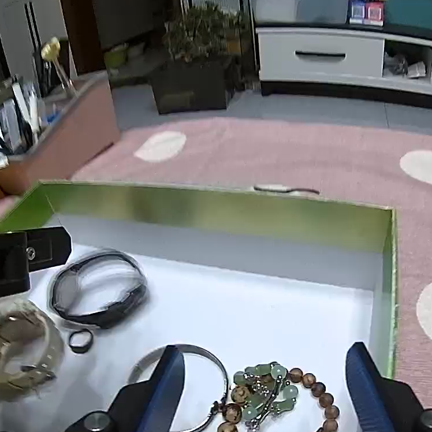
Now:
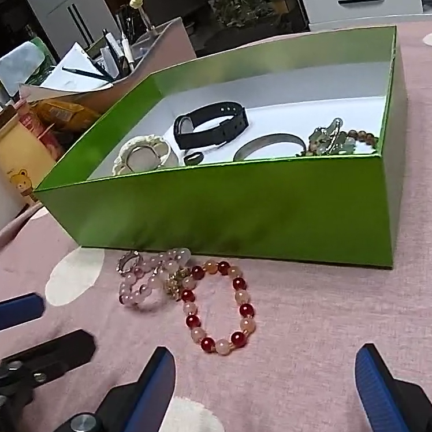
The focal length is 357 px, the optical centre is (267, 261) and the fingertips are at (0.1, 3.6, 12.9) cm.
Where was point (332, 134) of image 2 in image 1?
[266, 385]
